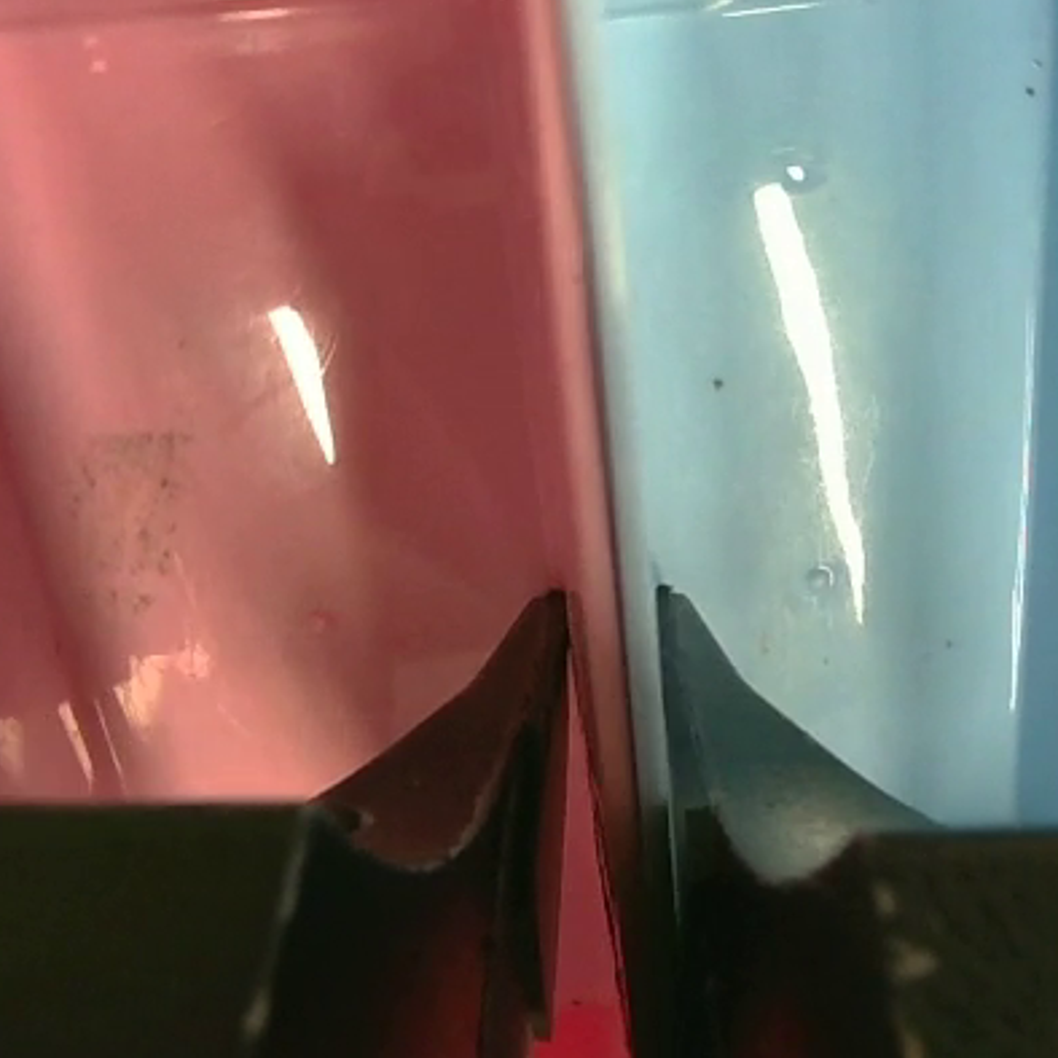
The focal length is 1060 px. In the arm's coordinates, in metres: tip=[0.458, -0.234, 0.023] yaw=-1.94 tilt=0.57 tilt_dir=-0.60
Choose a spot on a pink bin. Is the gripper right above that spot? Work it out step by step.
Pink bin: at (256, 554)
Going straight down, the gripper lands at: (584, 525)
Error right in the image ≈ -0.053 m
Error up in the image ≈ -0.003 m
Image right, in the arm's axes = (cos(yaw), sin(yaw)) = (cos(-1.94), sin(-1.94)) = (-0.361, -0.933)
Image up, in the arm's axes = (-sin(yaw), cos(yaw)) = (0.933, -0.361)
Move = error right · image right + error up · image up = -0.053 · (-0.361, -0.933) + (-0.003) · (0.933, -0.361) = (0.016, 0.051) m
Goal = tip + move = (0.458, -0.234) + (0.016, 0.051) = (0.474, -0.183) m
Distance to move = √(0.016² + 0.051²) = 0.053 m
Lined up (within 0.02 m)? 0.053 ≥ 0.02, so no
